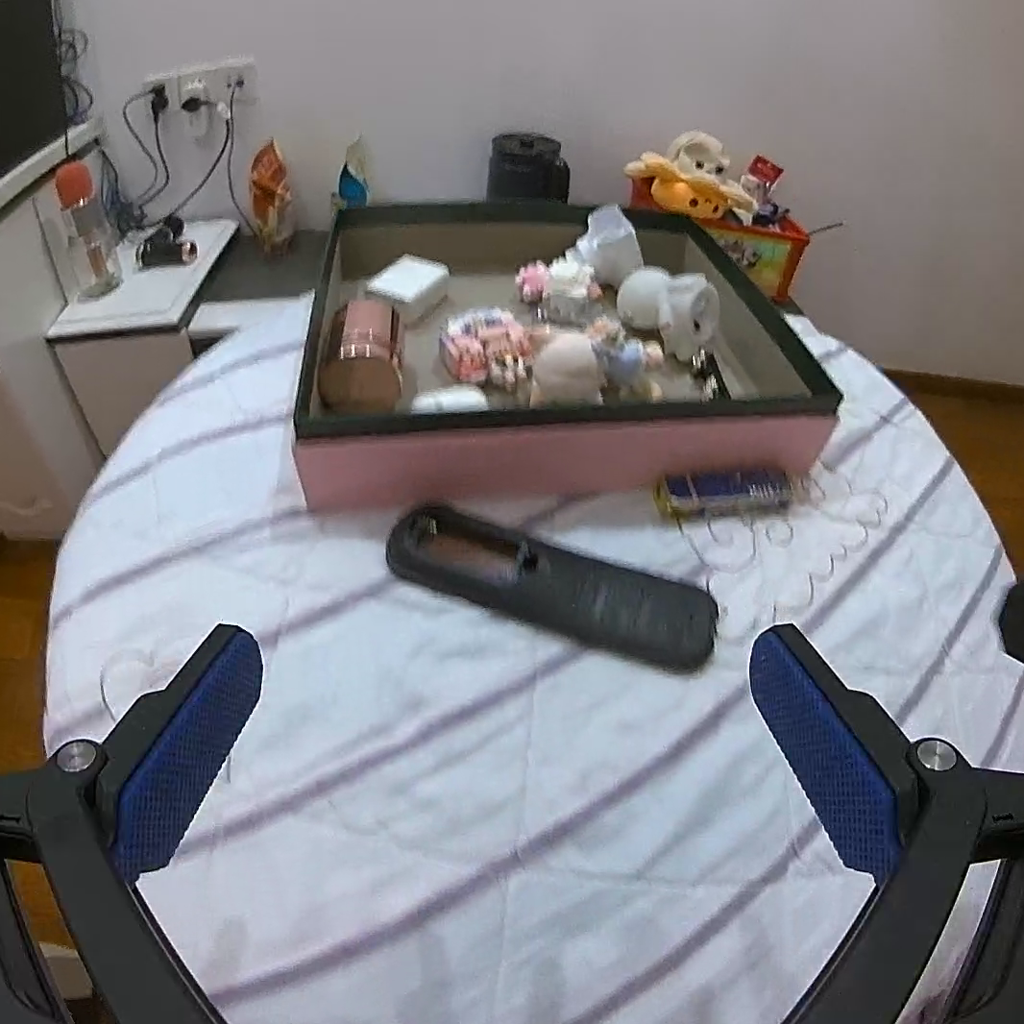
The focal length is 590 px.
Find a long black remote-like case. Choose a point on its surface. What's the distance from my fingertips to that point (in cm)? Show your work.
Where the fingertips would meet: at (499, 613), depth: about 13.1 cm
Long black remote-like case: at (661, 622), depth: about 24.1 cm
Ahead = object depth - fingertip depth = 24.1 - 13.1 = 11.0 cm
Right of the fingertips: about 6.9 cm
Down from the fingertips: about 3.6 cm
Straight-line distance = sqrt(ahead^2 + right^2 + down^2) = sqrt(11.0^2 + 6.9^2 + 3.6^2) = 13.5 cm
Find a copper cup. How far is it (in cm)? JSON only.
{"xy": [362, 349], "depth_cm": 29.5}
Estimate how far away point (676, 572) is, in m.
0.270
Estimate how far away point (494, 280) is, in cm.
43.3
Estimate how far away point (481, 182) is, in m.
1.129
